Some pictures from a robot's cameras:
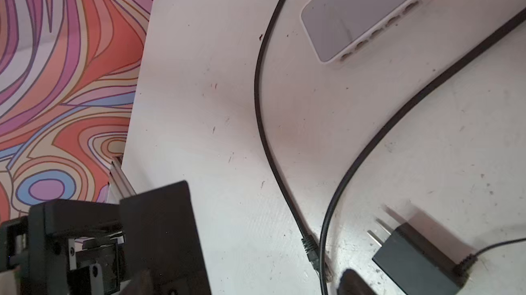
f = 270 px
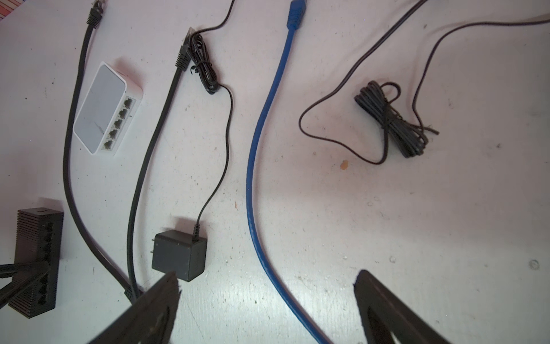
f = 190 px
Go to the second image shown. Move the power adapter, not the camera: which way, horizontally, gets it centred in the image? right
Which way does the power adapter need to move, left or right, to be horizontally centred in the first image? left
